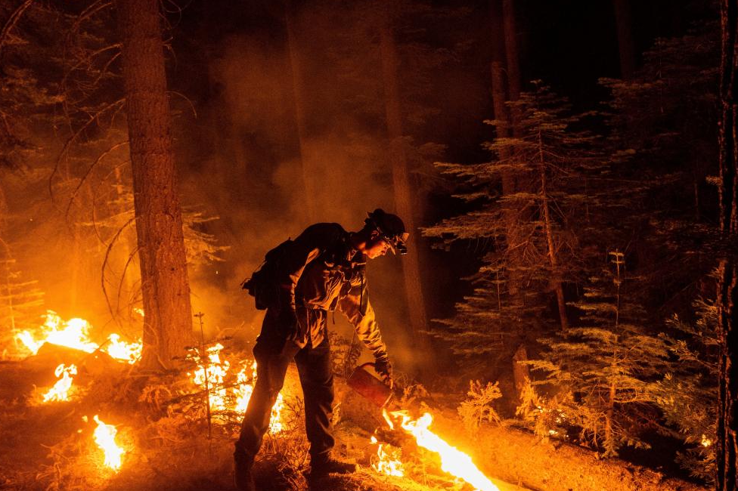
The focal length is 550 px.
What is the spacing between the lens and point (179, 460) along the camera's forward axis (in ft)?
18.5

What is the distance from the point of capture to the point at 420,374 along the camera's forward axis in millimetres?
14727

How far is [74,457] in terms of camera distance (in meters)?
5.81

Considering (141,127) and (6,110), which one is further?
(6,110)

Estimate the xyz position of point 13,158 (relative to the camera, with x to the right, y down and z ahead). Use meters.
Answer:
(-6.74, -1.65, 10.36)

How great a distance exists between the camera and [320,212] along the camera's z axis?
18607mm

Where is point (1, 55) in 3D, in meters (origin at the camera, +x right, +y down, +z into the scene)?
(-6.69, -3.45, 10.00)

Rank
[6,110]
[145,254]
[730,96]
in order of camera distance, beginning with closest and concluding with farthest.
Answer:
[730,96] → [145,254] → [6,110]

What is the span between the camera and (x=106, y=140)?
1325 cm

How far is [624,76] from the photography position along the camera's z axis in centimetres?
1362

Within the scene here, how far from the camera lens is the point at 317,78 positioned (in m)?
20.4

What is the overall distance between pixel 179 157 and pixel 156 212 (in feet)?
40.1

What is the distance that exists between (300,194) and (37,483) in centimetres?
1639

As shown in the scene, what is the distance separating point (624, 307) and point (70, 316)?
584 inches

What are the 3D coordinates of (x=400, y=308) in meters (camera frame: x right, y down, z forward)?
(1.10, 2.24, 19.27)

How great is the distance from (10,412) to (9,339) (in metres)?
4.77

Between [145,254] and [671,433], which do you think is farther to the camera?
[145,254]

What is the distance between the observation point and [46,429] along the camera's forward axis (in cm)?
660

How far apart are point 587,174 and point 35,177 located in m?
12.3

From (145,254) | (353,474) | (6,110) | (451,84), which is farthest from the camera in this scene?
(451,84)

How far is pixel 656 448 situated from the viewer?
22.3 ft

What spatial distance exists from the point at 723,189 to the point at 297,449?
4372 mm

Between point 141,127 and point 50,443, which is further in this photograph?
point 141,127
